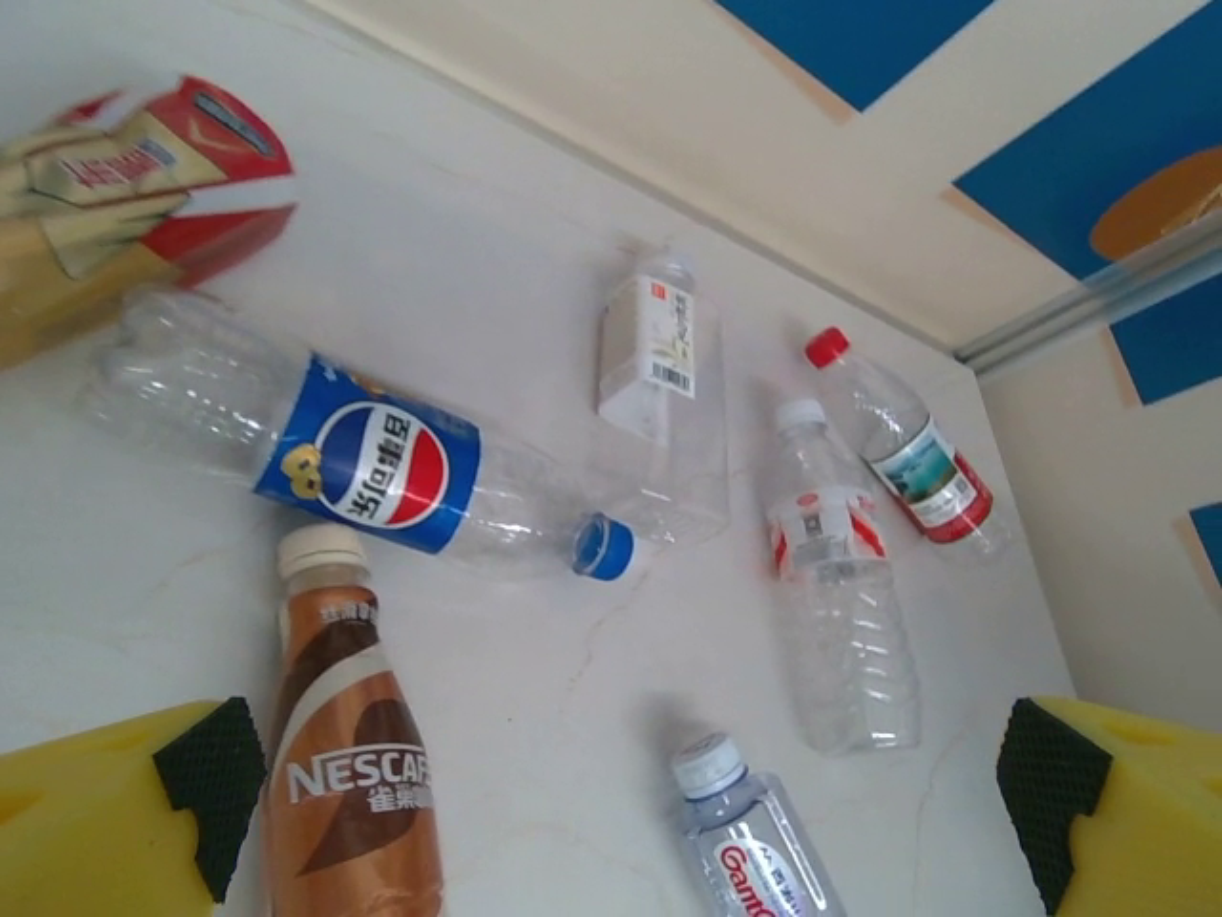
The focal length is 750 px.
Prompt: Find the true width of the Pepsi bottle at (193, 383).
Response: 5.4 centimeters

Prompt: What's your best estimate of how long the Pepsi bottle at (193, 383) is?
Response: 22.4 centimeters

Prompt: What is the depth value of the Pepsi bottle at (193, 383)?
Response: 25.7 centimeters

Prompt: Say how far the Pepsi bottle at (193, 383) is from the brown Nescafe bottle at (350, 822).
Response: 15.4 centimeters

